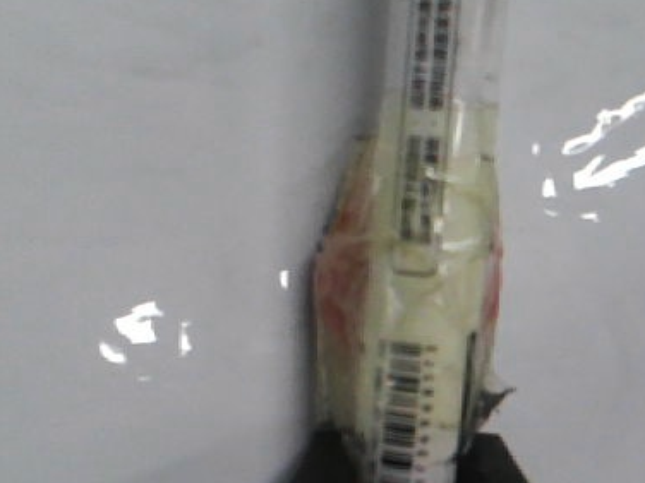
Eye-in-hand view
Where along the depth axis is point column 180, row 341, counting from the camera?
approx. 122 millimeters

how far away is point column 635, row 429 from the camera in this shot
approx. 148 millimeters

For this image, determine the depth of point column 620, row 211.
approx. 145 millimeters

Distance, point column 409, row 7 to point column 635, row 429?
approx. 92 millimeters

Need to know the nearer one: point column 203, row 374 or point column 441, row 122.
point column 441, row 122

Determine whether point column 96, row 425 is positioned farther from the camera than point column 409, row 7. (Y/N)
Y

